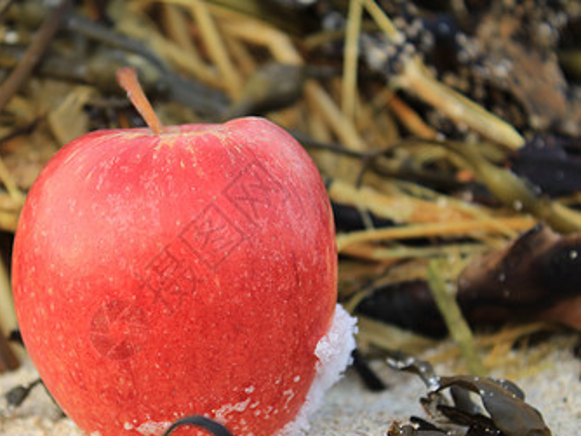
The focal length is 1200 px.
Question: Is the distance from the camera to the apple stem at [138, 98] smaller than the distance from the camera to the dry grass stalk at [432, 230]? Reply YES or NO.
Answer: YES

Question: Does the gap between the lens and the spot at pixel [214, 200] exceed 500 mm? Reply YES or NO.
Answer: NO

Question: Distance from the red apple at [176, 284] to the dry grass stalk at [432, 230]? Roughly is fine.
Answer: 12 cm

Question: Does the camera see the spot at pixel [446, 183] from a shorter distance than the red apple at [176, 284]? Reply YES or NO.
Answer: NO

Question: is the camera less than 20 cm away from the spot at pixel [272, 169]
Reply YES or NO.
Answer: NO

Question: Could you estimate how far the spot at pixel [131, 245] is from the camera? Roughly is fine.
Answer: 26 cm

